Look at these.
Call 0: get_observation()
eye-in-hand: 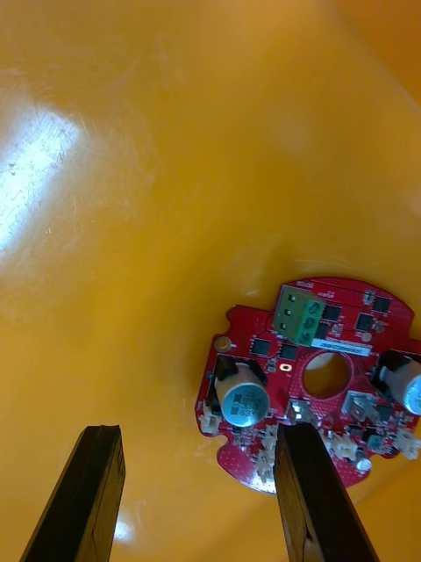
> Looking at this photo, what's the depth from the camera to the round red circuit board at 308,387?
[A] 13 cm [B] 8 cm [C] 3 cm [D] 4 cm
A
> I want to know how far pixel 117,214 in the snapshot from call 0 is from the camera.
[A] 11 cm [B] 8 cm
A
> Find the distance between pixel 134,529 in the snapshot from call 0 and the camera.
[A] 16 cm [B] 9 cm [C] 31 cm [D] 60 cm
A
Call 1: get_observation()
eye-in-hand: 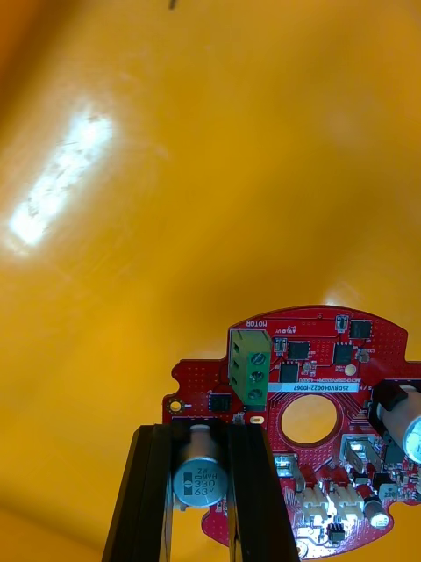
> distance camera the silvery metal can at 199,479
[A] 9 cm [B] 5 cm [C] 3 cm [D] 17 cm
A
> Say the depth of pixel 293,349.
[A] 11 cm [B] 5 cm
A
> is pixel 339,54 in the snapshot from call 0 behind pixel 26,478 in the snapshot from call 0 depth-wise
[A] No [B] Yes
A
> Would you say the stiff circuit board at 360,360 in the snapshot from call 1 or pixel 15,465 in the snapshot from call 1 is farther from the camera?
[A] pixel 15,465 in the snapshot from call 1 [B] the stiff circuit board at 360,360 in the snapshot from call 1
A
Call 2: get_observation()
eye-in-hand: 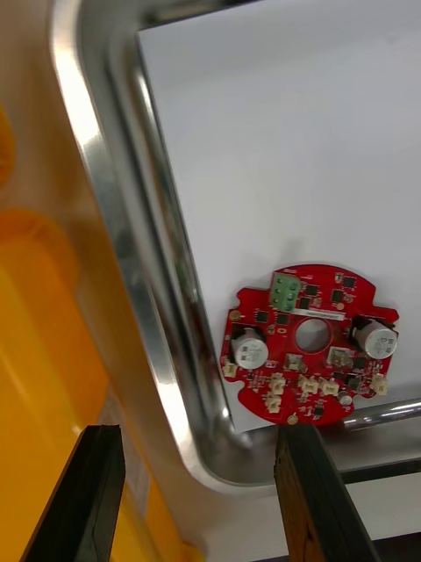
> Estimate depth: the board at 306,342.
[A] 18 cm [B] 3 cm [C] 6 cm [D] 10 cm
A
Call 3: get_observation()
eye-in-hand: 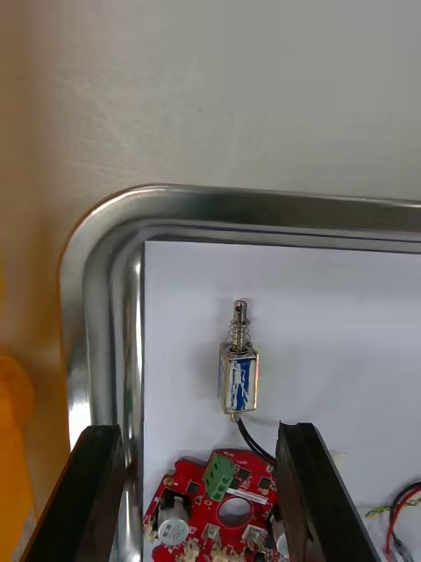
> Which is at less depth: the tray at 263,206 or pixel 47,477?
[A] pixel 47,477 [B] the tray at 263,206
B
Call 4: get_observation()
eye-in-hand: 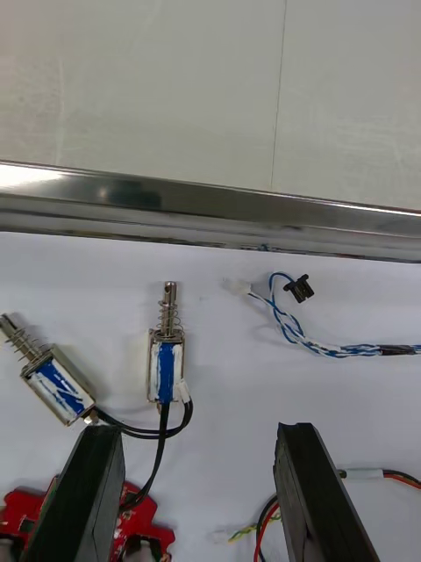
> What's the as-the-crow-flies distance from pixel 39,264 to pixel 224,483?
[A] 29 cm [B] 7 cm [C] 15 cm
C
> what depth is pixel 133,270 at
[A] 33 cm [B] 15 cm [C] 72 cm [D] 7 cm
B
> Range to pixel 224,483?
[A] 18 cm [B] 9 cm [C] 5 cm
A
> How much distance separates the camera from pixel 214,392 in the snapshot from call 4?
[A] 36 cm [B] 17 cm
B
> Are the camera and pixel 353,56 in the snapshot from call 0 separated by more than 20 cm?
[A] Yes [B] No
B
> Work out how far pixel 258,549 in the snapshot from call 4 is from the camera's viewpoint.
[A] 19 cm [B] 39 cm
A
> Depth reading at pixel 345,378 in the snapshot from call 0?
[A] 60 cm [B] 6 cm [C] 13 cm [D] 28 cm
C
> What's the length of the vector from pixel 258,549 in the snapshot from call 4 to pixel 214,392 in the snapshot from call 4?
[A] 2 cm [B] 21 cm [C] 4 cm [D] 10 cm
D
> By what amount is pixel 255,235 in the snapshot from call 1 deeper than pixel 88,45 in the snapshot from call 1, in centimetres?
3 cm
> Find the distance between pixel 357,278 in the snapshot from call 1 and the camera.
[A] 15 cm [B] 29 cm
A
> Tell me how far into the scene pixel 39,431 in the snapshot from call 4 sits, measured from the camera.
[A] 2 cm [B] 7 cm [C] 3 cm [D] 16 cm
D
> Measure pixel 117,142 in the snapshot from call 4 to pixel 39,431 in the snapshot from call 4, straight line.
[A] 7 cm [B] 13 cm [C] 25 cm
B
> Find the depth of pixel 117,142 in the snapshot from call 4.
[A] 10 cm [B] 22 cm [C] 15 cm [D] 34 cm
C
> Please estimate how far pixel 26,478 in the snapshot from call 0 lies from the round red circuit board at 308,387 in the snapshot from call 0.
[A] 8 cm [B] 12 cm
B
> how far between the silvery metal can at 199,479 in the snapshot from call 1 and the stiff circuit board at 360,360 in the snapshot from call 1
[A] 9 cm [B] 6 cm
B
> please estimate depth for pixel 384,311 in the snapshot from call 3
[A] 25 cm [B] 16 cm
B
